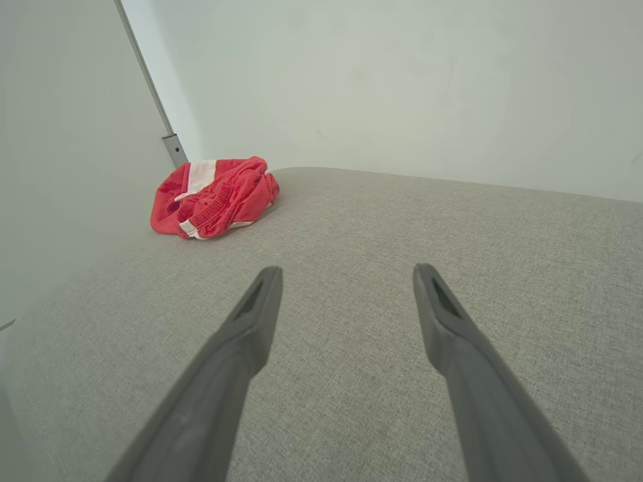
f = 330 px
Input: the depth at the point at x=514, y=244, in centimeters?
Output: 25.4
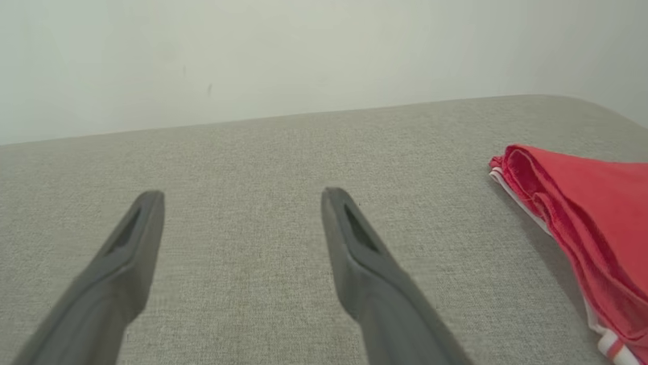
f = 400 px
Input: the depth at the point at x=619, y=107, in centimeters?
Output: 68.5
